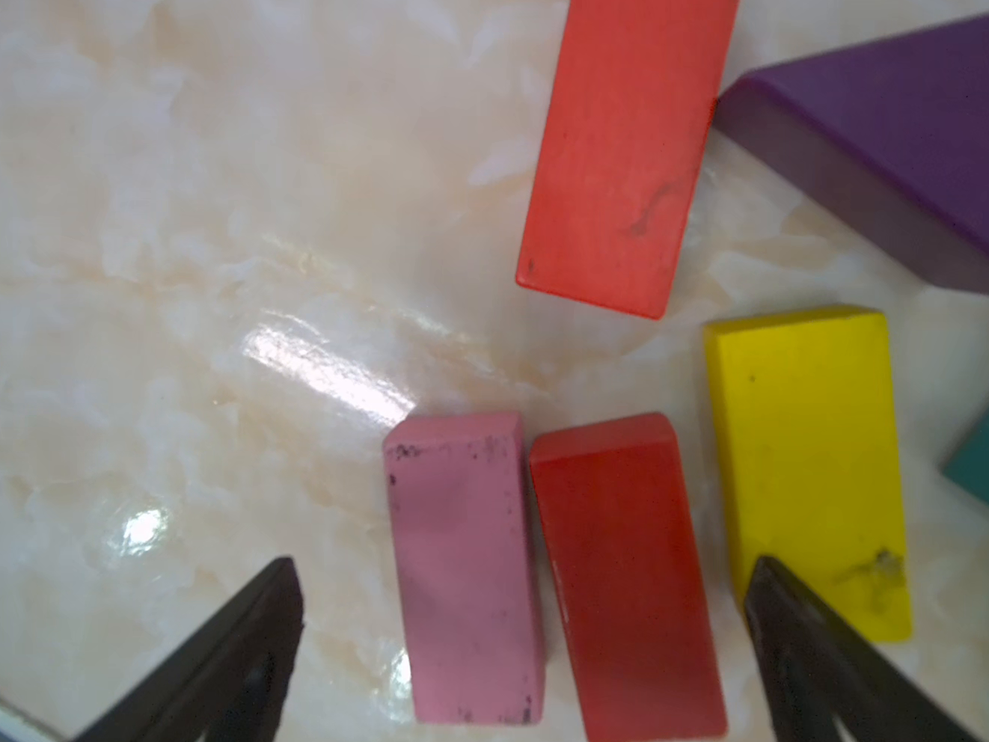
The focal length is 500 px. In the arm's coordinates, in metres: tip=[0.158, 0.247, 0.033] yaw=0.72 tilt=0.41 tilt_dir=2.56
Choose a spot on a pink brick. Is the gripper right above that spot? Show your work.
Pink brick: at (452, 458)
Where the gripper would land: (532, 557)
Gap right in the picture ≈ -0.017 m
Gap up in the picture ≈ 0.020 m
Picture right, in the arm's axes = (cos(yaw), sin(yaw)) = (cos(0.72), sin(0.72)) = (0.752, 0.659)
Picture up, in the arm's axes = (-sin(yaw), cos(yaw)) = (-0.659, 0.752)
Move = gap right × picture right + gap up × picture up = -0.017 × (0.752, 0.659) + 0.020 × (-0.659, 0.752) = (-0.026, 0.004) m
New position = tip + move = (0.158, 0.247) + (-0.026, 0.004) = (0.132, 0.251) m
Distance to move = √((-0.026)² + 0.004²) = 0.026 m
Lined up (within 0.02 m)? 0.026 ≥ 0.02, so no
